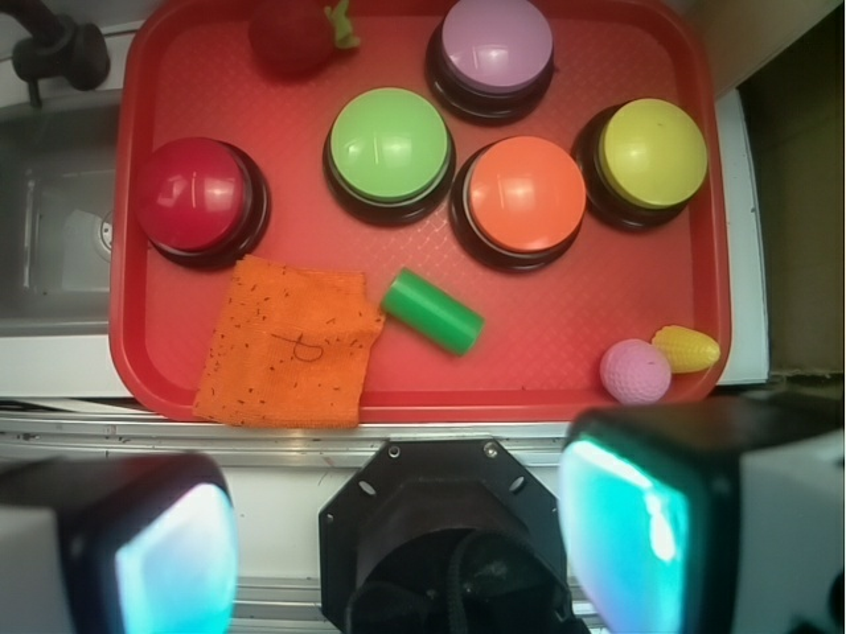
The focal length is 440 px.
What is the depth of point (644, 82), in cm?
29.8
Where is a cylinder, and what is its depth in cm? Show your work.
Position in the image: (434, 309)
Opposite edges: (390, 286), (476, 340)
Apparent size = √((476 - 390)² + (340 - 286)²) = 102 px
Actual size ≈ 6.1 cm
Depth = focal length · actual size / apparent size = 440 · 6.1 / 102 = 26.3 cm
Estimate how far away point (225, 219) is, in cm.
26.2
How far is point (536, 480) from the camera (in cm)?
27.0
